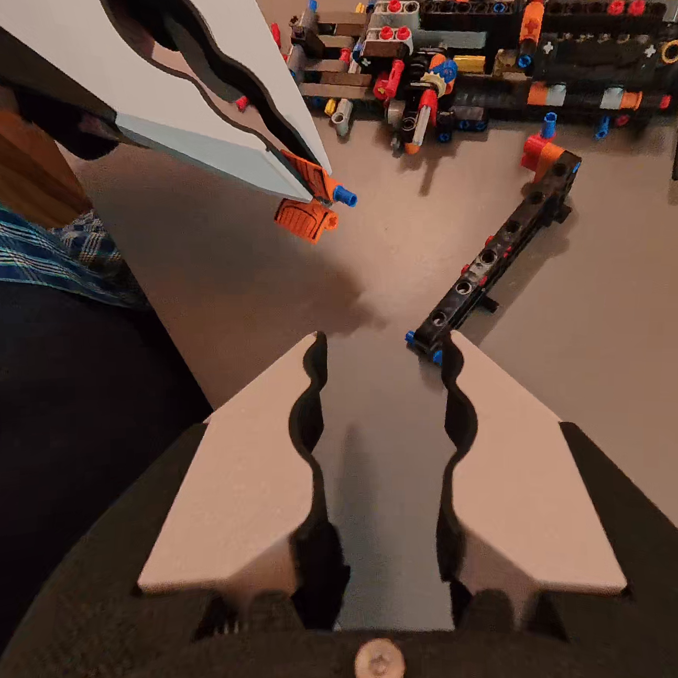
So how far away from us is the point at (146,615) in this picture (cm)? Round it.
6 cm
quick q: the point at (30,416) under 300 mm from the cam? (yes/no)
yes
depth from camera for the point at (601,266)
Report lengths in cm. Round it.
18 cm
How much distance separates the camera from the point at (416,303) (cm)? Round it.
19 cm
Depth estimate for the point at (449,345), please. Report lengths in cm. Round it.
12 cm
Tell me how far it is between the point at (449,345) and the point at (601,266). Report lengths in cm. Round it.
10 cm
